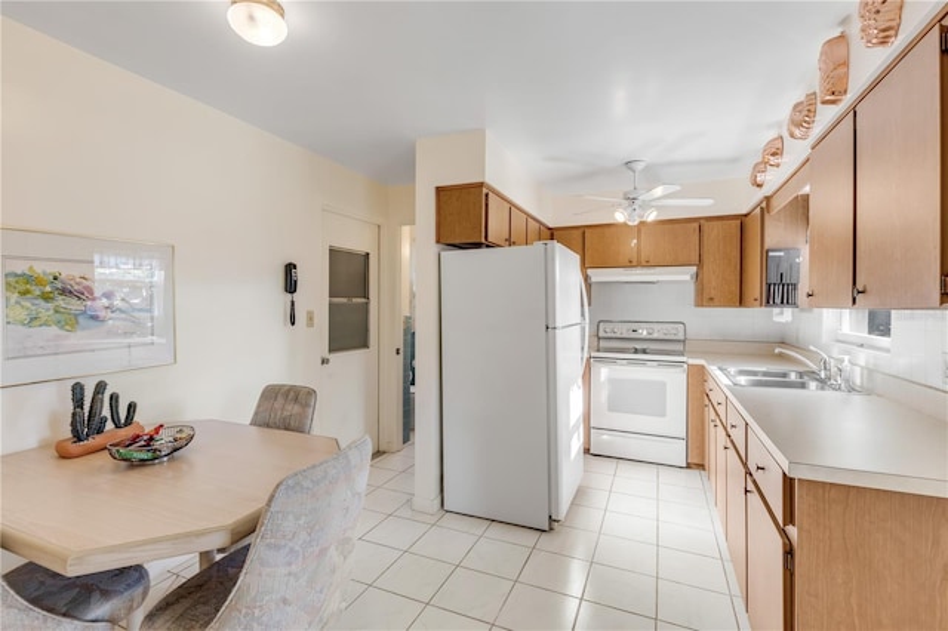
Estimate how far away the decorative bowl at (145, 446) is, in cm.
162.9
